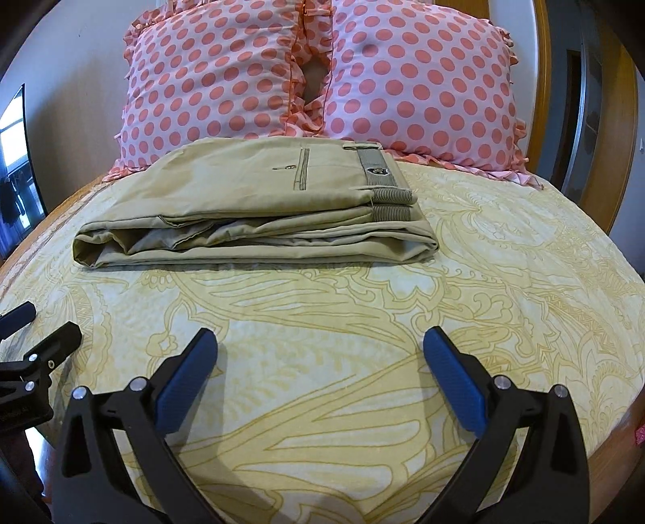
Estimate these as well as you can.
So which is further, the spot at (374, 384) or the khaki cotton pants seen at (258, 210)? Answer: the khaki cotton pants seen at (258, 210)
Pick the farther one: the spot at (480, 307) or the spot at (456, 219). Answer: the spot at (456, 219)
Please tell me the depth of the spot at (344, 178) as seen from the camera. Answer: 22 cm
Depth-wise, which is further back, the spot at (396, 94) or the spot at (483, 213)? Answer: the spot at (396, 94)
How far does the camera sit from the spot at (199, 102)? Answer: 35 cm
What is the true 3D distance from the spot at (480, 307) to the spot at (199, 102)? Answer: 50 cm
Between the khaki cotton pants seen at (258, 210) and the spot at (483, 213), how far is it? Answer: 22 cm
